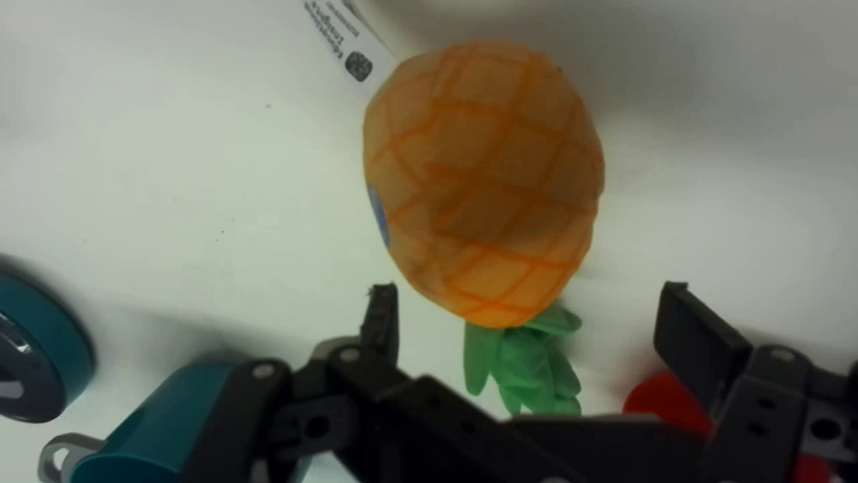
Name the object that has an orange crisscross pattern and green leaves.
a pineapple plushie
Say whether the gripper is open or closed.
The gripper is open.
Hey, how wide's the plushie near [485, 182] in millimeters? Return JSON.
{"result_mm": 71}
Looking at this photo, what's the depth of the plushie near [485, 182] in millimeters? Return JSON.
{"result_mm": 142}
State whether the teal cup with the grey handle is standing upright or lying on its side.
lying on its side
